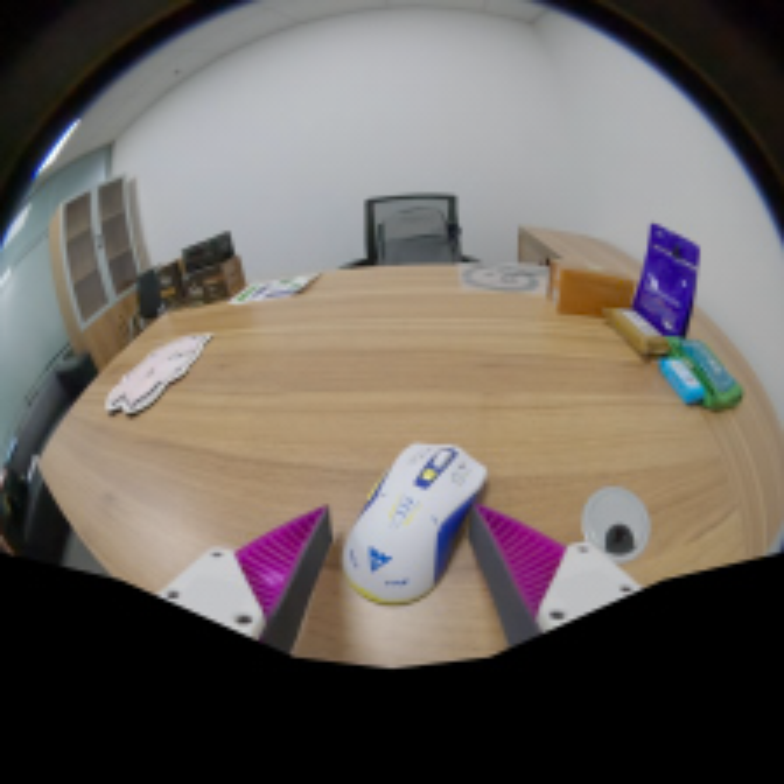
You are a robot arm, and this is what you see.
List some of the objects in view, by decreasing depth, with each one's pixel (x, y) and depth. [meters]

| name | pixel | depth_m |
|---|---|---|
| black office chair | [148, 288] | 1.683 |
| black office chair | [418, 229] | 1.137 |
| pink cartoon mouse pad | [145, 383] | 0.371 |
| white computer mouse | [400, 540] | 0.152 |

